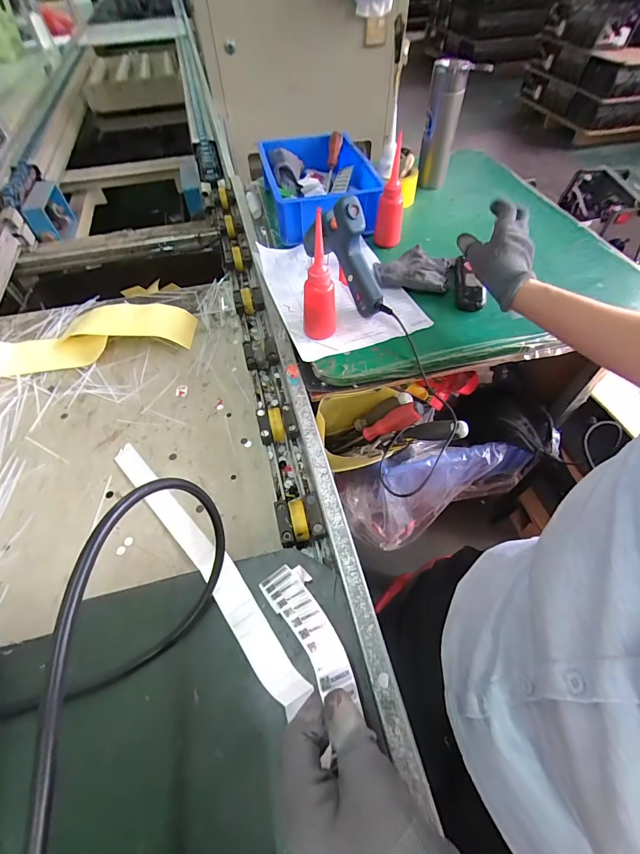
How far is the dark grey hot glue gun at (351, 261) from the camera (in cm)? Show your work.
Edges: (341, 197), (369, 317)
Physical size ≈ 18.7 cm
Apparent size = √((369 - 341)² + (317 - 197)²) = 123 px
Focal length ≈ 370 px
Distance = focal length × physical size / apparent size = 370 × 18.7 / 123 = 56.3 cm
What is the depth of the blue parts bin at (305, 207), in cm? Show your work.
Edges: (264, 182), (384, 182)
Physical size ≈ 24.5 cm
Apparent size = 384 - 264 = 120 px
Distance = focal length × physical size / apparent size = 370 × 24.5 / 120 = 75.5 cm
